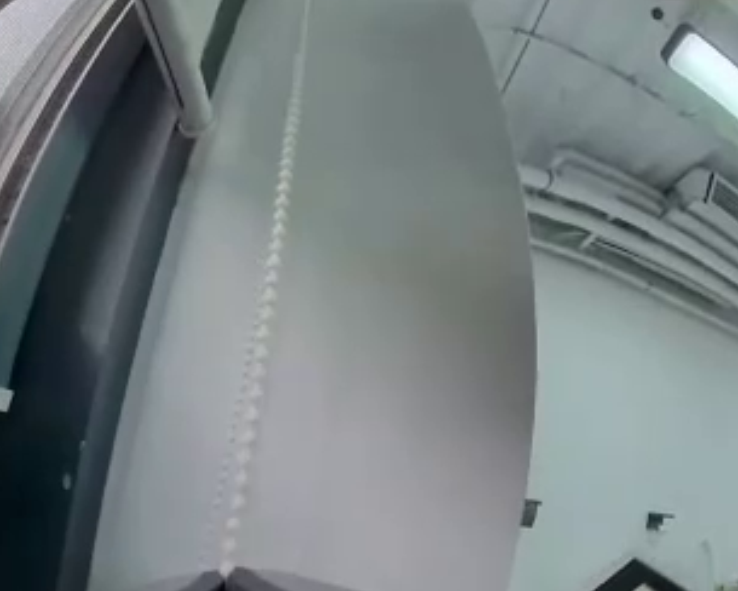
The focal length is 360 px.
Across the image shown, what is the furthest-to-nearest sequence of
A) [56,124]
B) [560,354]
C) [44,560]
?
1. [560,354]
2. [56,124]
3. [44,560]

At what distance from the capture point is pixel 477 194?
26.3 centimetres

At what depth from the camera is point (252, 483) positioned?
0.159 m

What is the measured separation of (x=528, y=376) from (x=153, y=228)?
8.96 inches

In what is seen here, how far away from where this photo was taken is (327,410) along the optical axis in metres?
0.184

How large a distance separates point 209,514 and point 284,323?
4.38 inches

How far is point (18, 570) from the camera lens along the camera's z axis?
0.081 metres

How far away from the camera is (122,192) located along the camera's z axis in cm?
17.2

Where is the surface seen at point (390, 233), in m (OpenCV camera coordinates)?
(0.013, -0.037, 0.236)

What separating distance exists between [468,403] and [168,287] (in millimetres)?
181

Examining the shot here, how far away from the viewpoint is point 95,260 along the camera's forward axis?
0.152 metres

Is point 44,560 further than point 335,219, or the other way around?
point 335,219

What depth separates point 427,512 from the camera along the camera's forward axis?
0.571 feet

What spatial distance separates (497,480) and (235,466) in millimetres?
141

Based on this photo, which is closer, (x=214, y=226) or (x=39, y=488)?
(x=39, y=488)

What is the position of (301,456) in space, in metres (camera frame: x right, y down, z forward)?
(-0.031, 0.080, 0.171)

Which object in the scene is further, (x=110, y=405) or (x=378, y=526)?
(x=378, y=526)

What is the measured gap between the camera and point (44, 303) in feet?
0.446

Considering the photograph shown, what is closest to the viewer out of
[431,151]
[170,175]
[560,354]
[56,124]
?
[56,124]

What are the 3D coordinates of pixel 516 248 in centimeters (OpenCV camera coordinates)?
(9.4, -3.2, 25.1)

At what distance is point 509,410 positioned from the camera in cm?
20.6

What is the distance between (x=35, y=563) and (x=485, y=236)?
31.1 cm

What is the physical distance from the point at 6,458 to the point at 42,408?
0.033 m
